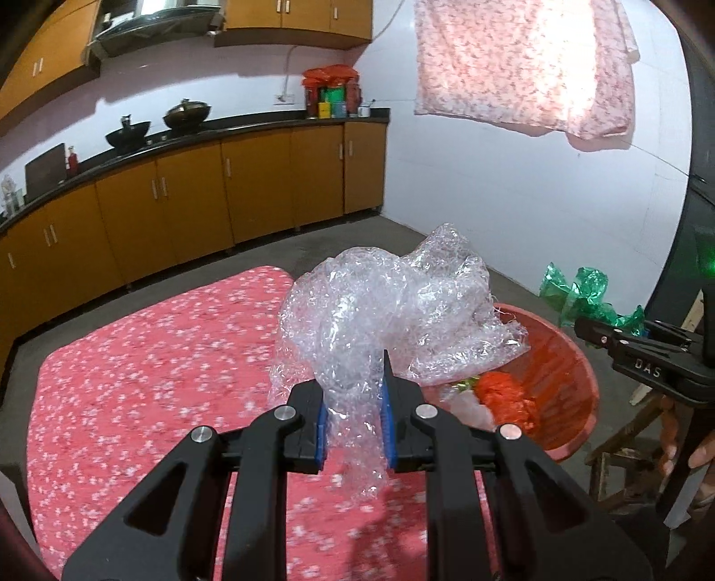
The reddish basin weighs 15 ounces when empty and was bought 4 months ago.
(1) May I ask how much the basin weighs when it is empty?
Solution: The basin weighs 15 ounces when empty.
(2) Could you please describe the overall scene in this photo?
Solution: The photo shows a kitchen-like room with a curved run of brown cabinets along the back and a patterned cloth hanging over part of a pale wall. In the foreground, a black gripper holds crumpled clear plastic above a table with a red floral covering. A reddish round basin with more plastic bags sits to the right, and part of a second black device and a hand can be seen at the right edge.
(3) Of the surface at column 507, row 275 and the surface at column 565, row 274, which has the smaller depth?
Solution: The surface at column 565, row 274
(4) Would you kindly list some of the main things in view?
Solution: In view are a black gripper, clear plastic wrap, a table with a floral covering, a reddish basin, plastic bags, cabinets, two dark pans, a range hood and a hanging patterned cloth.
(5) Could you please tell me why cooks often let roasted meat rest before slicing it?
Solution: Resting lets the meat hold on to more of its juices, so less is lost when it is sliced.
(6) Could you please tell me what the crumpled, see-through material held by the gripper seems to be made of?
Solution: It seems to be made of thin, clear plastic.
